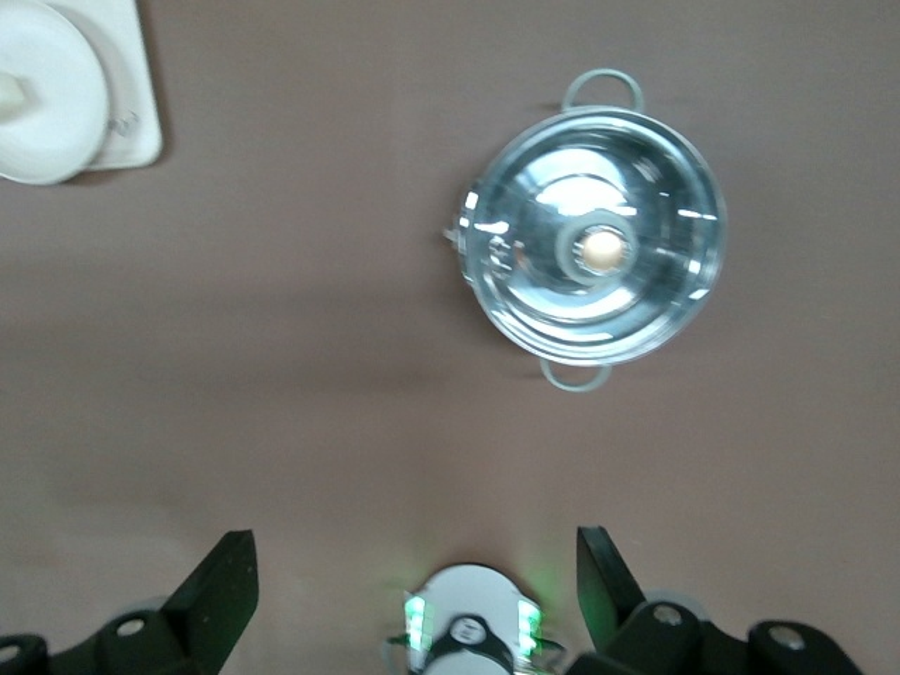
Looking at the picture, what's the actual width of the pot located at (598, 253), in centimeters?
26.7 cm
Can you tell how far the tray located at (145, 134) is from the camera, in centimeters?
64.2 cm
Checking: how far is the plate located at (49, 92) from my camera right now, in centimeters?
63.4 cm
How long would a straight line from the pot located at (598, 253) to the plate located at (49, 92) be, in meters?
0.657 m
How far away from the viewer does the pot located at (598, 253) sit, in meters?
0.506 m
